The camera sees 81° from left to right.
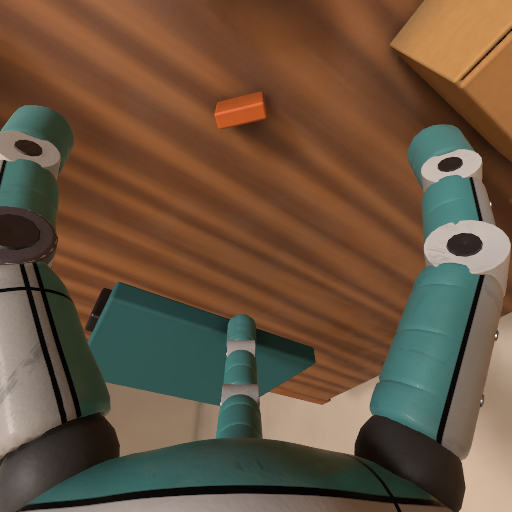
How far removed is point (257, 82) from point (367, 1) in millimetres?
82

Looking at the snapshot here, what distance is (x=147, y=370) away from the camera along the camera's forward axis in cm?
19.6

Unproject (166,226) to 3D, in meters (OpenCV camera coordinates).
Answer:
(-0.092, -0.030, 0.308)

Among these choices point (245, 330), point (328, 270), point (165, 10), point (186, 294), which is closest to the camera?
point (245, 330)

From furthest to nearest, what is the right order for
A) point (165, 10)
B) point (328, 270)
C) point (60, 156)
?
point (328, 270) → point (165, 10) → point (60, 156)

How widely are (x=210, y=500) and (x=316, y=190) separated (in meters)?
0.272

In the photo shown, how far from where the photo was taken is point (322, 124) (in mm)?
237

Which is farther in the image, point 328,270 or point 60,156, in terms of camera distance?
point 328,270

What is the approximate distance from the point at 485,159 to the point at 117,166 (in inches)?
12.65

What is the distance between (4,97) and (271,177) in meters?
0.211

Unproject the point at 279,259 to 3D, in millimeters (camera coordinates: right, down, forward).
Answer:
(27, 4, 343)

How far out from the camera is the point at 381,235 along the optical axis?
12.58 inches

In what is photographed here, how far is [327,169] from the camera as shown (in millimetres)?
265

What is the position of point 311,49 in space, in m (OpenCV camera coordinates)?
(0.038, -0.140, 0.202)

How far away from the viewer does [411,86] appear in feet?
0.719

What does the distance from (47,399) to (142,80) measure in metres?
0.231

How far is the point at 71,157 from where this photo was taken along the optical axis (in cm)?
25.4

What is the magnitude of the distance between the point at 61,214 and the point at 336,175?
0.269 meters

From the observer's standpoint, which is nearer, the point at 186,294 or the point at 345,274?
the point at 345,274

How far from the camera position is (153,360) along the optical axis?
0.611 ft

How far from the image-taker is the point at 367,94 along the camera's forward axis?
0.222 m

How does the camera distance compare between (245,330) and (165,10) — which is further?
(165,10)

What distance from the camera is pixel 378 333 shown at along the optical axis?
18.04 inches
